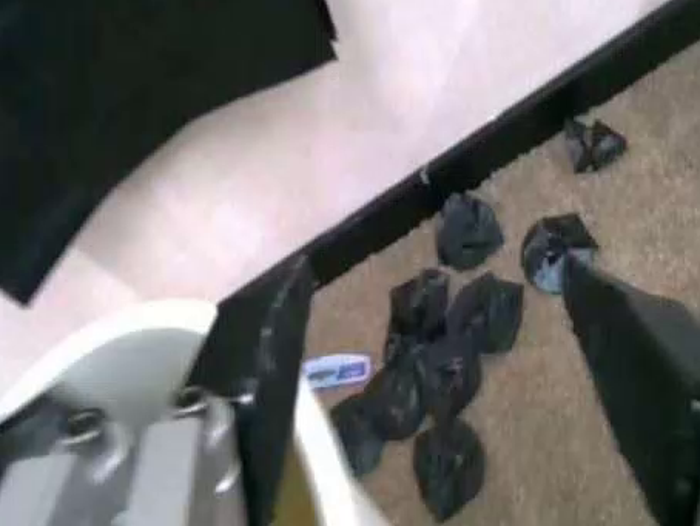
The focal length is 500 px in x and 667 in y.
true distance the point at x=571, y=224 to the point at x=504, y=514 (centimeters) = 21
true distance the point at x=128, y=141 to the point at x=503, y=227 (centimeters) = 34
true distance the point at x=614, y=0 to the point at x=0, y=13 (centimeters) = 48
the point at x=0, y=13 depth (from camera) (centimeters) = 32
